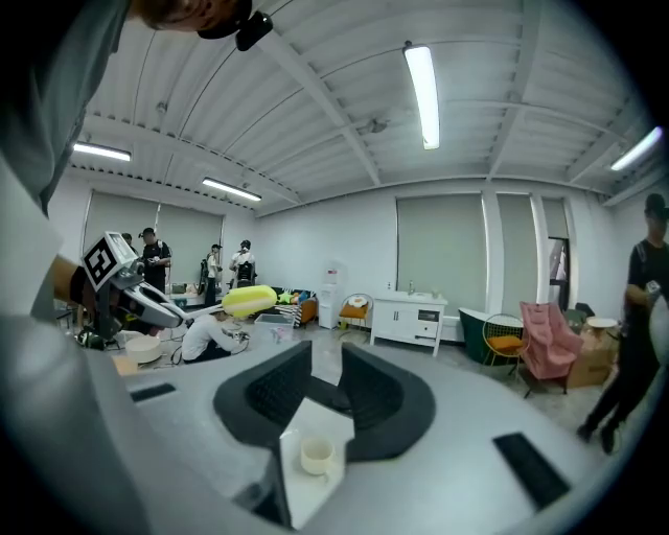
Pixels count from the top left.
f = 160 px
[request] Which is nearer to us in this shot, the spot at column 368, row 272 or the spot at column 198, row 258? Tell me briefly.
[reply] The spot at column 368, row 272, I think.
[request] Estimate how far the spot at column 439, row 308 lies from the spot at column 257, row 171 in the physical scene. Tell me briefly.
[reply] About 3.58 m apart.
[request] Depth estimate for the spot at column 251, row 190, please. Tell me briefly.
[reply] Estimated at 3.18 m.
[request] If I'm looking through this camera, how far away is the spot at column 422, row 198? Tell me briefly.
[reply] Roughly 2.43 m.
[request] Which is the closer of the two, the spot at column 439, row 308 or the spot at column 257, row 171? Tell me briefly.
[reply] The spot at column 439, row 308.
